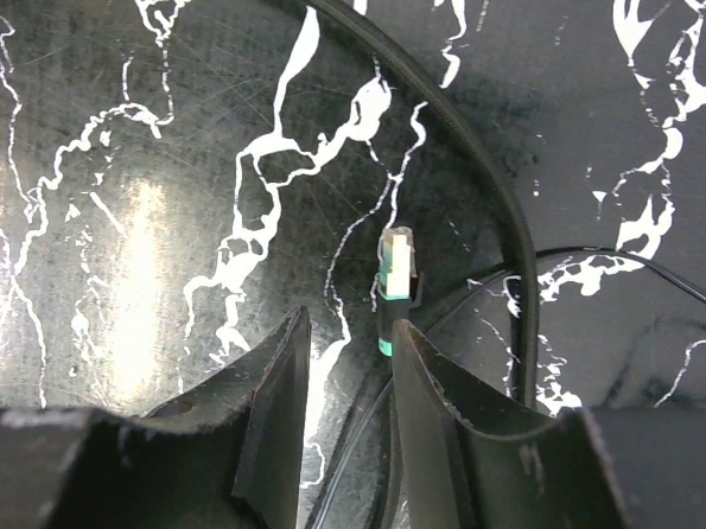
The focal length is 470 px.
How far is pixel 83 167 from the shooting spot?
15.7cm

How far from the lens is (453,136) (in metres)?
0.155

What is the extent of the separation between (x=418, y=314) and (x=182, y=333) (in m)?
0.088

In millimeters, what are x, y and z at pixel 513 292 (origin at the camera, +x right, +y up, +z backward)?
(58, -10, -169)

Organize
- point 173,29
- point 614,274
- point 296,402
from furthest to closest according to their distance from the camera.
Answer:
1. point 614,274
2. point 173,29
3. point 296,402

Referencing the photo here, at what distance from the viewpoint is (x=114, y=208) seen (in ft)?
0.527

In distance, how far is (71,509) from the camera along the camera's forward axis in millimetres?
32

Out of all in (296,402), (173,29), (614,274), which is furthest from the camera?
(614,274)

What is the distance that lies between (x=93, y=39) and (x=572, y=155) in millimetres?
161

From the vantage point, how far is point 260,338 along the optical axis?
174 millimetres

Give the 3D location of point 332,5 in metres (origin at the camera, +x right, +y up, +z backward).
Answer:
(-0.006, 0.080, -0.143)

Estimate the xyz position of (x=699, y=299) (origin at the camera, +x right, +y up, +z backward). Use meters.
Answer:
(0.128, -0.013, -0.170)

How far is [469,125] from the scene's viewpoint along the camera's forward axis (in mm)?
153

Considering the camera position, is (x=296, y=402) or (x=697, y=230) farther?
(x=697, y=230)

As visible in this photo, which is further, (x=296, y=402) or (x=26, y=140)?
(x=26, y=140)

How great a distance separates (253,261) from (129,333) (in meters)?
0.056

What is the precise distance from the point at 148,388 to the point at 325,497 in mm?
85

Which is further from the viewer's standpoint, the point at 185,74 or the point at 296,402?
the point at 185,74

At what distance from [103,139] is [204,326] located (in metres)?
0.073

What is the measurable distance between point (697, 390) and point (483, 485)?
177 millimetres

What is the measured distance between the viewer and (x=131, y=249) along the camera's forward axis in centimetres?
16.5

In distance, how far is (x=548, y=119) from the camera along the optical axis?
153mm

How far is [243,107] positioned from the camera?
0.500ft
